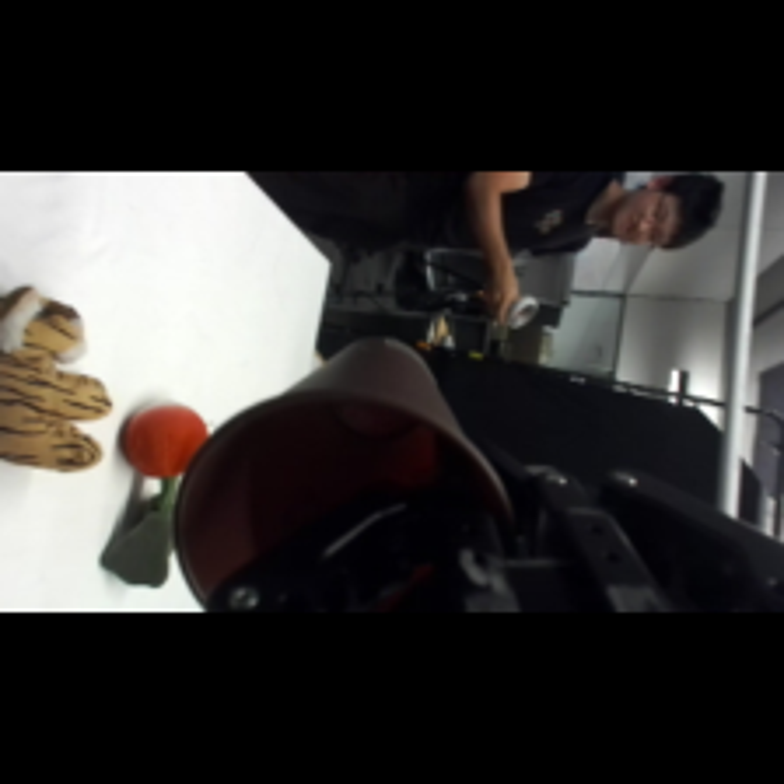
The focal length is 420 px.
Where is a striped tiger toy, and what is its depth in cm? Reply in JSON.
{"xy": [40, 404], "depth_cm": 30.1}
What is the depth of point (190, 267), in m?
0.487
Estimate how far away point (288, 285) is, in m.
0.682
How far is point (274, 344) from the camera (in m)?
0.668
